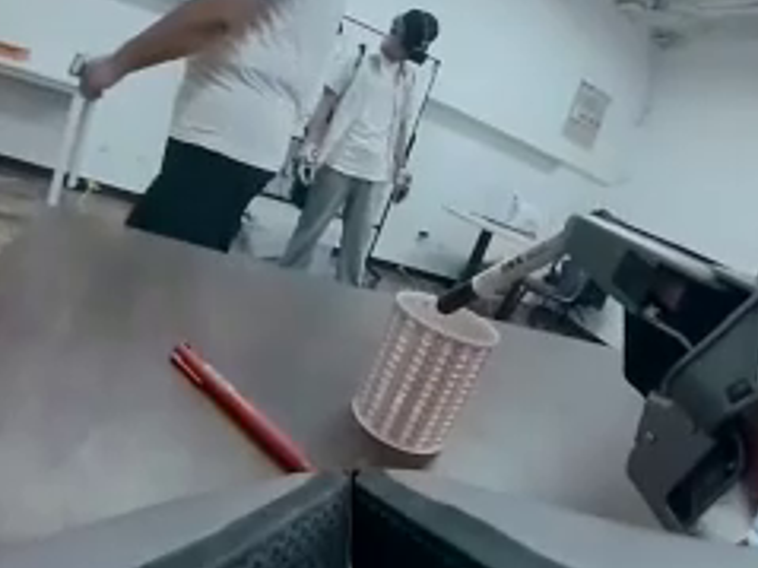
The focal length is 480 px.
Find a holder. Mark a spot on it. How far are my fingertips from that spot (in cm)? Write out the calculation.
Where the fingertips would meet: at (378, 456), depth ≈ 11.0 cm
Holder: at (426, 382), depth ≈ 32.6 cm
Forward = object depth - fingertip depth = 32.6 - 11.0 = 21.6 cm
Right of the fingertips ≈ 4.9 cm
Down from the fingertips ≈ 4.9 cm
Total distance = √(forward² + right² + down²) = √(21.6² + 4.9² + 4.9²) = 22.7 cm
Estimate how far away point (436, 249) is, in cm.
407.9
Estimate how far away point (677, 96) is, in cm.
390.7
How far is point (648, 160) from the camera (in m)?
4.068
